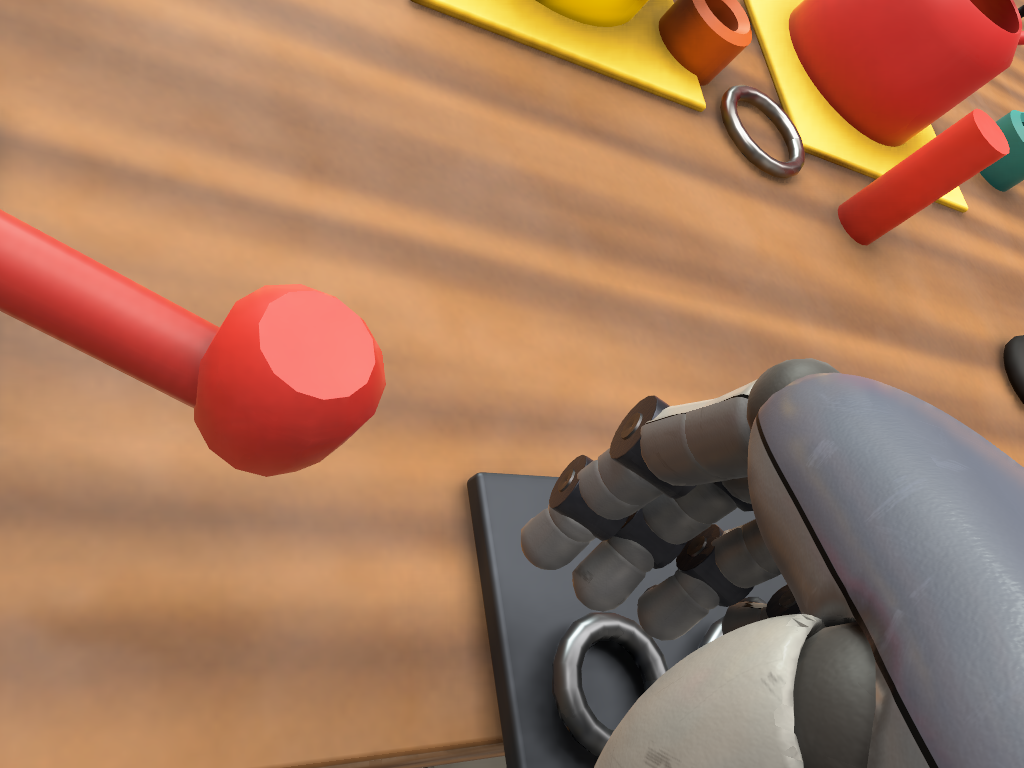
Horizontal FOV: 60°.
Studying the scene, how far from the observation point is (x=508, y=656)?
236mm

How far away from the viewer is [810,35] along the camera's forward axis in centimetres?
50.7

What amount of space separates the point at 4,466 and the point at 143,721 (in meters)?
0.064

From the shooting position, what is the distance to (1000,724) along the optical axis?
74 mm

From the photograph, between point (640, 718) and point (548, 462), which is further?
point (548, 462)

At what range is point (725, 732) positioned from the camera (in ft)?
0.305

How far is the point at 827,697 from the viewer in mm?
90

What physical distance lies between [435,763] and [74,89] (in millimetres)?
228

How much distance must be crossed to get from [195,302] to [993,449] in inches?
7.68

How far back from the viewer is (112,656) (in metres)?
0.192

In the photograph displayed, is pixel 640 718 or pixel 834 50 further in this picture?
pixel 834 50

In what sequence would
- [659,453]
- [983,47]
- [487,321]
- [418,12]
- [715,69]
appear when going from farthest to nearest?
[983,47] → [715,69] → [418,12] → [487,321] → [659,453]

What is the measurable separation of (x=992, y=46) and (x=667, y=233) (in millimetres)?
241

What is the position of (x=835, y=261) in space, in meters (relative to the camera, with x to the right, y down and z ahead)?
(0.161, -0.061, 0.443)

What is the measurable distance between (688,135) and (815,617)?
0.352m

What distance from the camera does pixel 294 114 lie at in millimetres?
289

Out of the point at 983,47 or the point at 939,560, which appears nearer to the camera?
the point at 939,560

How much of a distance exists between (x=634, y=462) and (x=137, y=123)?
0.579ft

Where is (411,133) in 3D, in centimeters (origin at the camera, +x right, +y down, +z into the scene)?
(-3.6, -8.9, 31.5)

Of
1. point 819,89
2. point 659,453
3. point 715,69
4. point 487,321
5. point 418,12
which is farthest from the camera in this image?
point 819,89

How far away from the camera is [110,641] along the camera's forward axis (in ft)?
0.633

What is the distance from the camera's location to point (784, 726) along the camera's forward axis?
0.090 m

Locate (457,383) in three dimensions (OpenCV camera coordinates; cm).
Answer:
(-1.7, 0.0, 27.7)
